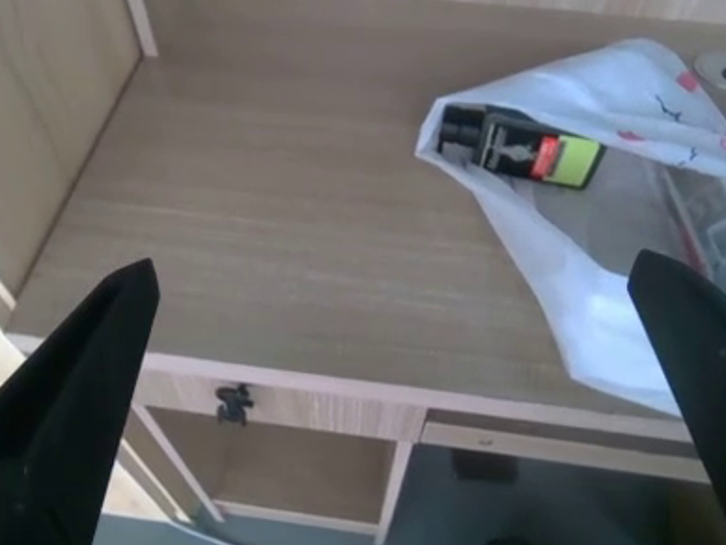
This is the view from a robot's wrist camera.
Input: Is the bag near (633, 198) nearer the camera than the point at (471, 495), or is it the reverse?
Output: The closer one is the bag near (633, 198).
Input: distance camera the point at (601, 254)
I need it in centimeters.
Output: 47.0 centimeters.
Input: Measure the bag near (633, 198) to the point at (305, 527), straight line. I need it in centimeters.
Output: About 76.2 centimeters apart.
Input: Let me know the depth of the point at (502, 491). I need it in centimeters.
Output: I'd say 104.3 centimeters.
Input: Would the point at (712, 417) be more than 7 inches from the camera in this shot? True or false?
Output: False.
